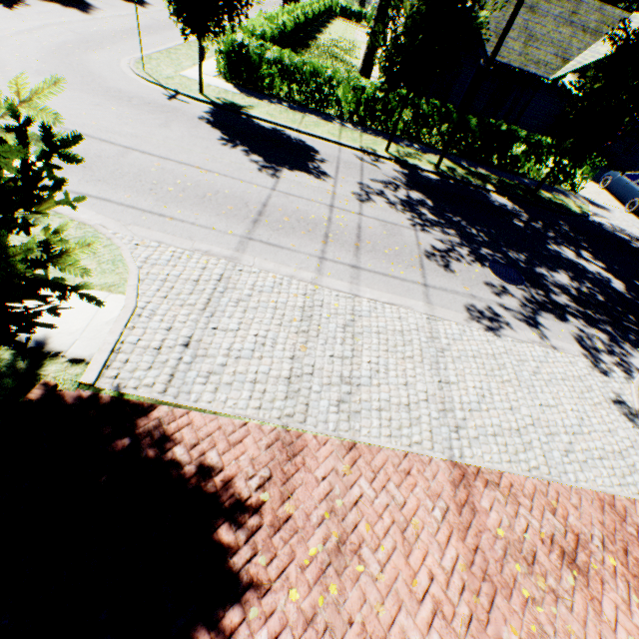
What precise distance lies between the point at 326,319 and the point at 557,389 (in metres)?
5.05

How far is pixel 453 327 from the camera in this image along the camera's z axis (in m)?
7.21

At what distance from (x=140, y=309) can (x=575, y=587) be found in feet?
24.4

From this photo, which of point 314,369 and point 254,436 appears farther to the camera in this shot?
point 314,369

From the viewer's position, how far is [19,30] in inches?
510

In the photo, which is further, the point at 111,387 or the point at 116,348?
the point at 116,348

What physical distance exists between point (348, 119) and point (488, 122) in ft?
21.5

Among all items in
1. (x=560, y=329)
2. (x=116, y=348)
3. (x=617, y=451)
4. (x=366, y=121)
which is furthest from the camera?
(x=366, y=121)

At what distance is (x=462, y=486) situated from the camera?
4.79 m

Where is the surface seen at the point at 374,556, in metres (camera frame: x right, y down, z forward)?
(0.66, 2.80, 3.78)

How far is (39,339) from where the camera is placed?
15.3 ft

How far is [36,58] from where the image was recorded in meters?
11.5

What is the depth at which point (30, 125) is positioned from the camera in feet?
8.77

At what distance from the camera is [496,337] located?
7367 millimetres

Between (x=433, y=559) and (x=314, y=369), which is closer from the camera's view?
(x=433, y=559)

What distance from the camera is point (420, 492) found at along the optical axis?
14.9ft

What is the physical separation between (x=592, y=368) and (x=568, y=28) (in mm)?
27447

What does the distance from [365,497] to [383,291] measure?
4.53 meters

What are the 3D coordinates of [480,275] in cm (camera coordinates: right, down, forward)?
(459, -126, 909)

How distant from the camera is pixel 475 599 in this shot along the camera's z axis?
12.2 ft

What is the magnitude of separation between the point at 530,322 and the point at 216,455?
7.97 metres

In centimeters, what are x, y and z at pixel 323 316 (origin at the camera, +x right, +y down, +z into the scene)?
(9, -7, 643)

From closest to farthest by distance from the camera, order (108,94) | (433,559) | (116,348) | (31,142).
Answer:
(31,142)
(433,559)
(116,348)
(108,94)
